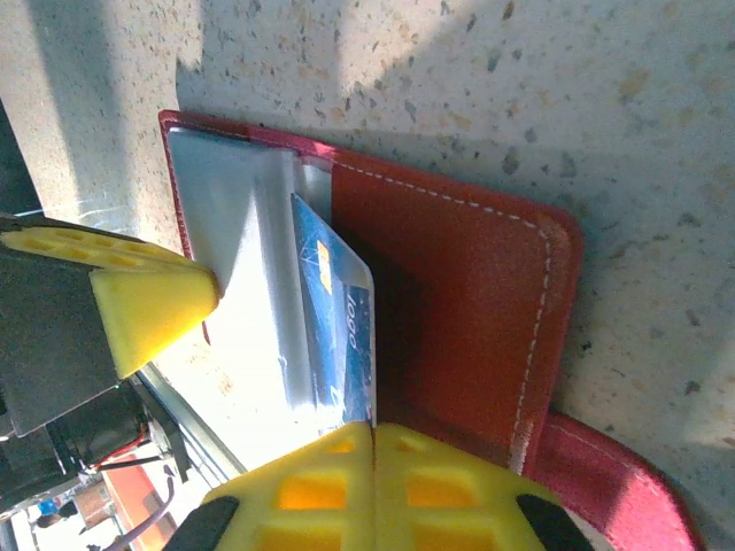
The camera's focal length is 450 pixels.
What is the depth value of the surface at (322, 339)? [mm] Leave out the unit. 120
I'd like the distance from the camera to the surface at (291, 41). [mm] Leave out the unit. 106
Under 170 millimetres from the camera, the surface at (448, 397)? (yes/no) yes
How far is the surface at (419, 240) from me, looking through this camera? [mm] Leave out the unit. 87
Compute the norm of the vector from the surface at (463, 156) to the surface at (322, 339). [mm] Leave out the unit. 62
Would the surface at (463, 156) be farther from the viewpoint than the surface at (636, 147)? (yes/no) yes
